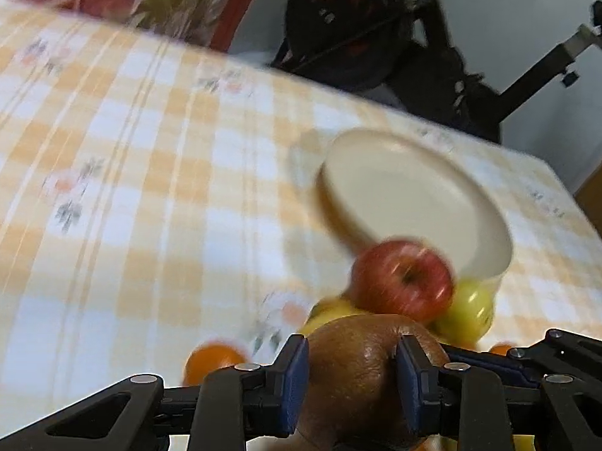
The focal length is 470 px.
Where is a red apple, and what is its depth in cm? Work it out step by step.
Location: (401, 279)
Opposite edges: (352, 267), (453, 292)
Size in pixels = √((453 − 352)² + (292 − 267)²) = 104 px
True size ≈ 6.8 cm
Depth = focal length × true size ÷ size in pixels = 470 × 6.8 ÷ 104 = 30.7 cm
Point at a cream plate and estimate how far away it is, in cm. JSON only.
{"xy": [411, 193], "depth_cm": 45.4}
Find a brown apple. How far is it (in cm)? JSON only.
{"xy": [354, 376], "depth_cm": 15.3}
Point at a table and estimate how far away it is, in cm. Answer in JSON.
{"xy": [45, 162], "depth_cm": 28.1}
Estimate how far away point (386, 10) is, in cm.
129.9
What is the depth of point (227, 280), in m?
0.293
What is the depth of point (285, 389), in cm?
11.0
